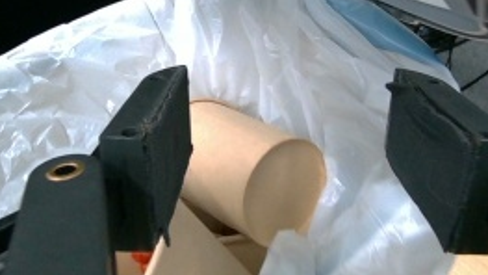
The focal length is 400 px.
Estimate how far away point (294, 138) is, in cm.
18.6
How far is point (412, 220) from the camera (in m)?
0.116
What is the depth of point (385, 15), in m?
0.183
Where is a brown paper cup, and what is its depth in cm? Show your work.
Position in the image: (264, 177)
Edges: (225, 221), (267, 124)
Size in the image = sqrt((267 - 225)^2 + (221 - 124)^2) = 106 px
Real size ≈ 4.9 cm
Depth = focal length * real size / size in the image = 400 * 4.9 / 106 = 18.5 cm
